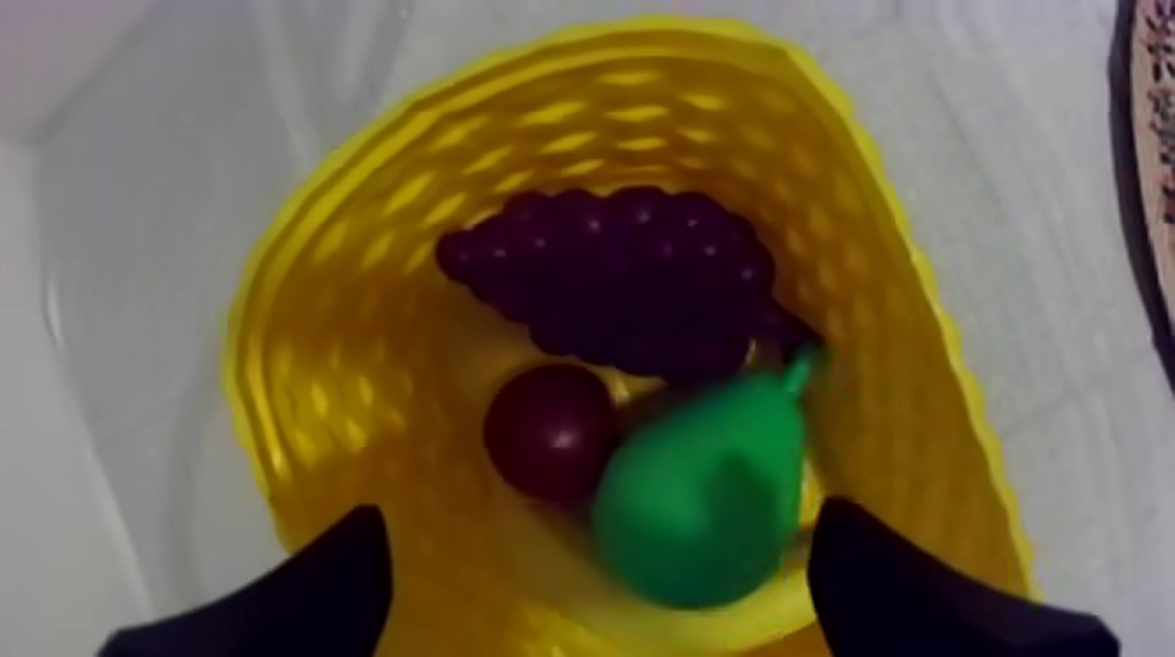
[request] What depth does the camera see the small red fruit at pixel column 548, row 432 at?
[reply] 22.7 cm
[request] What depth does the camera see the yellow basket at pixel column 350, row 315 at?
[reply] 21.5 cm
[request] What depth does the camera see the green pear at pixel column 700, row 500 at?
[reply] 20.8 cm
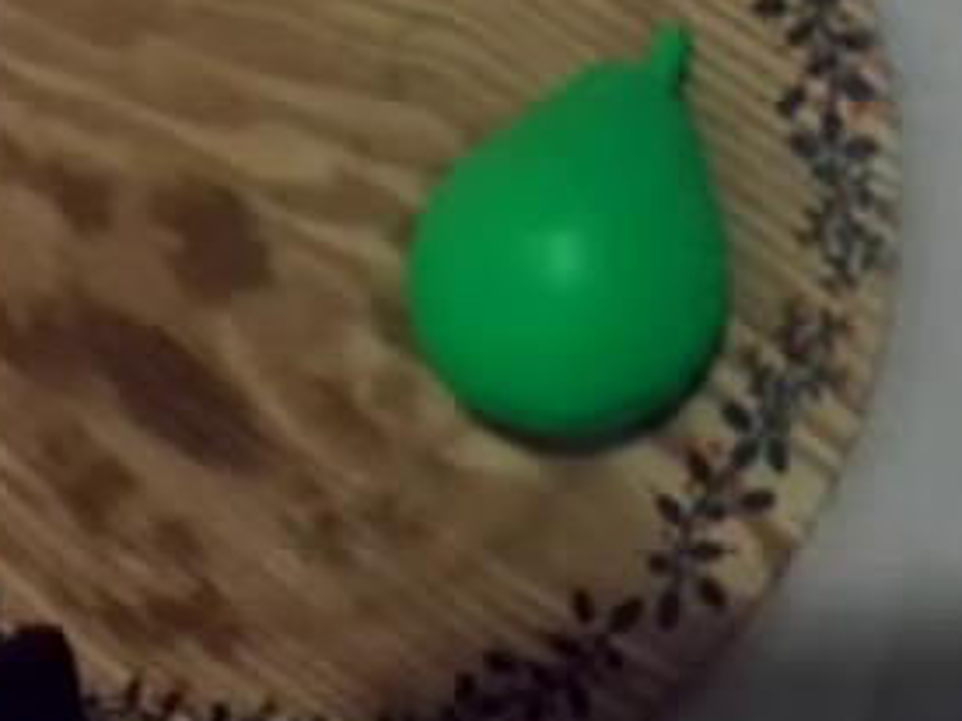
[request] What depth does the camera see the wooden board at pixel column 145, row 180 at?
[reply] 36.7 cm
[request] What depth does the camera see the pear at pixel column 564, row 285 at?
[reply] 27.5 cm
